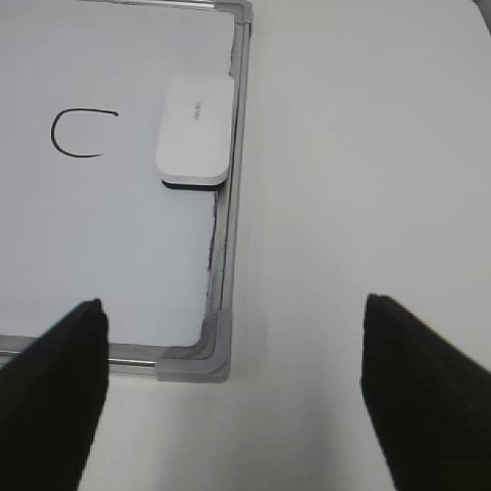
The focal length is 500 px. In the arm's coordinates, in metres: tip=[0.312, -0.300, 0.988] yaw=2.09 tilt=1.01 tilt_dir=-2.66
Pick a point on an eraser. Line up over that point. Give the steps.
Eraser: pixel (196, 128)
Where the gripper would land: (205, 467)
Error right in the image ≈ -0.013 m
Error up in the image ≈ 0.264 m
Image right, in the arm's axes = (cos(yaw), sin(yaw)) = (cos(2.09), sin(2.09)) = (-0.496, 0.868)
Image up, in the arm's axes = (-sin(yaw), cos(yaw)) = (-0.868, -0.496)
Move = error right × image right + error up × image up = -0.013 × (-0.496, 0.868) + 0.264 × (-0.868, -0.496) = (-0.223, -0.142) m
Target = tip + move = (0.312, -0.300) + (-0.223, -0.142) = (0.089, -0.442) m
Distance to move = √((-0.223)² + (-0.142)²) = 0.264 m
Lined up before moving (within 0.02 m)? 0.264 ≥ 0.02, so no
